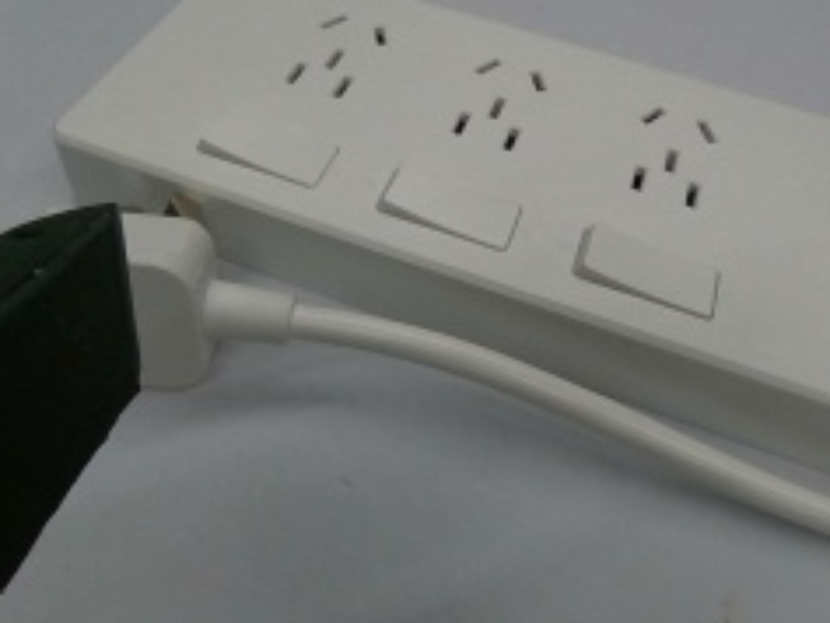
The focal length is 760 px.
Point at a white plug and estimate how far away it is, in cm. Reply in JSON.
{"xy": [180, 281], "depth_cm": 14.0}
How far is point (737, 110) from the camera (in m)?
0.197
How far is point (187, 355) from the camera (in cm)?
15.1
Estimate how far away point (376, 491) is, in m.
0.150
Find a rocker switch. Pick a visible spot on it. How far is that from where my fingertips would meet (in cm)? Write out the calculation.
Where the fingertips would meet: at (516, 238), depth ≈ 11.2 cm
Rocker switch: at (453, 204), depth ≈ 16.7 cm
Ahead = object depth - fingertip depth = 16.7 - 11.2 = 5.5 cm
Right of the fingertips ≈ -0.9 cm
Down from the fingertips ≈ -0.6 cm
Straight-line distance = √(ahead² + right² + down²) = √(5.5² + (-0.9)² + (-0.6)²) = 5.6 cm
